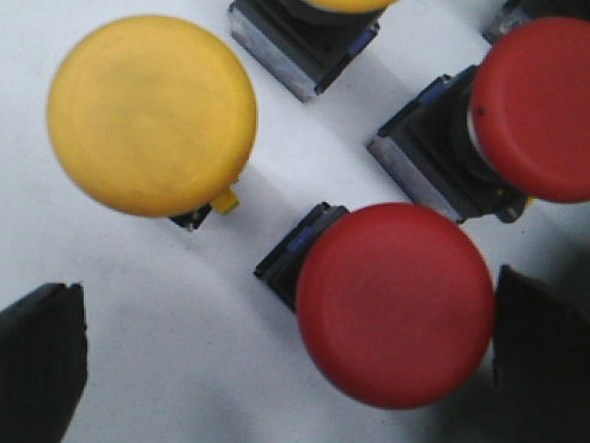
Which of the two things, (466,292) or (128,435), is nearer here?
(466,292)

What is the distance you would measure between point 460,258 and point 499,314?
1.5 cm

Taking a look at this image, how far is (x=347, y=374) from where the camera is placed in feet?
0.357

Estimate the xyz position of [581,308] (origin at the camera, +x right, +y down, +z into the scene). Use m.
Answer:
(0.044, 0.013, 0.092)

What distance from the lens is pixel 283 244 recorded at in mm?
175

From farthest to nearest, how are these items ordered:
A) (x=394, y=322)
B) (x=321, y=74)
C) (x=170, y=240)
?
(x=170, y=240) > (x=321, y=74) > (x=394, y=322)

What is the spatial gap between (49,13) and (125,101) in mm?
94

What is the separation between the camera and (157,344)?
0.176 m

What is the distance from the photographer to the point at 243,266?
0.181m

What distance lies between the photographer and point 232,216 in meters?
0.181

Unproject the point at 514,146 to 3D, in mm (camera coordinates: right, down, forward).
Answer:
(43, -15, 116)

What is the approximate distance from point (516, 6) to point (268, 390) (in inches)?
5.42

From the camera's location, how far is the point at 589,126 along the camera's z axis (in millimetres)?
118

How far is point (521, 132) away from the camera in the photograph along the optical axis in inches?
4.58

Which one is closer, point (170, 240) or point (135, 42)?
point (135, 42)

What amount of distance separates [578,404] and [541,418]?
0.038ft

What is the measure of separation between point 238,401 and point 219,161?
9.7cm

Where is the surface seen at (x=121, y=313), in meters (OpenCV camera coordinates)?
(-0.051, 0.027, 0.175)

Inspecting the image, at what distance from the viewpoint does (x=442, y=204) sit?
6.70 inches

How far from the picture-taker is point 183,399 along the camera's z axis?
17.7 cm

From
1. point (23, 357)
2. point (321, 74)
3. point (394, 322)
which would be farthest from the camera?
point (321, 74)

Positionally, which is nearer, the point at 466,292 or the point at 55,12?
the point at 466,292
